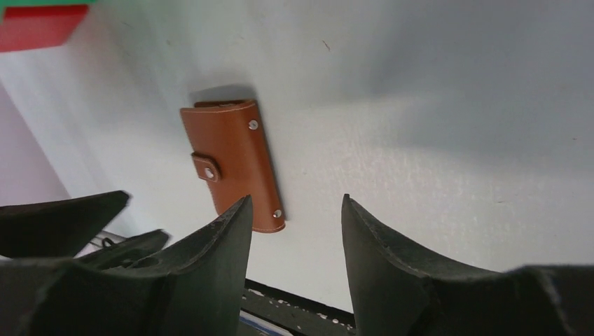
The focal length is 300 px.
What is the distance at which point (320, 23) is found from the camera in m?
0.16

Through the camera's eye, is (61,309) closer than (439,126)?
Yes

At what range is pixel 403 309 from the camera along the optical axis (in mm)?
60

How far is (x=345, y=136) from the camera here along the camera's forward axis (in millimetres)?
182

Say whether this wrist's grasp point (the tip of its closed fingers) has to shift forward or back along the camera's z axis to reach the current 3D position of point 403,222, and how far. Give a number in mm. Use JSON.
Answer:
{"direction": "forward", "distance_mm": 35}

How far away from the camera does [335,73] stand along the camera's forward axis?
6.62 inches

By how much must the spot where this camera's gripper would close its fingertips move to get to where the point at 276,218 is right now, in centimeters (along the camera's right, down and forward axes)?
(-1.7, 2.3, 8.9)

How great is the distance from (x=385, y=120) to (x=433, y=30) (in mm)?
48

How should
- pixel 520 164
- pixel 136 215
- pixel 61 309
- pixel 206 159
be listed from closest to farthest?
pixel 61 309 < pixel 520 164 < pixel 206 159 < pixel 136 215

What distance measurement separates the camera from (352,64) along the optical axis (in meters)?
0.16

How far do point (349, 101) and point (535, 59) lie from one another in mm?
83

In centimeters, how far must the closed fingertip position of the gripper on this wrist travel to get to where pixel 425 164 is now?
7.2

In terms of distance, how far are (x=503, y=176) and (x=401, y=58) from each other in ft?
0.24

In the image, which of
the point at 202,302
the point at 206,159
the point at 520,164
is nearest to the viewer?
the point at 202,302

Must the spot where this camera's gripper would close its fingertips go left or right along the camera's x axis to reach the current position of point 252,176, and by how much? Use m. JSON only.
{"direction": "left", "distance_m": 0.033}

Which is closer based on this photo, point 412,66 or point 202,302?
point 202,302

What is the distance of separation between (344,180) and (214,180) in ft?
0.36

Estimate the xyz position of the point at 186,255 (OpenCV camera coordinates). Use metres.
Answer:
(-0.029, 0.022, 0.078)

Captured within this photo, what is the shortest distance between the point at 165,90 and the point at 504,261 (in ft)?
0.92

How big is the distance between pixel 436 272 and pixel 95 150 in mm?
504

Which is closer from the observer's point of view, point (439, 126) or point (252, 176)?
point (439, 126)

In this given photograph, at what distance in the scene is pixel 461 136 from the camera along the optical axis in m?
0.14

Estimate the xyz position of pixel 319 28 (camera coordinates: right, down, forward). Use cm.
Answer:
(1.1, -7.5, 16.1)

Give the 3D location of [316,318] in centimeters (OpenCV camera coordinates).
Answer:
(1.6, 14.3, 28.6)

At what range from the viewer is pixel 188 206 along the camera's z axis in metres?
0.34

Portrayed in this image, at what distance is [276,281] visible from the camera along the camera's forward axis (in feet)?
1.00

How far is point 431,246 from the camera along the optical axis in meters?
0.18
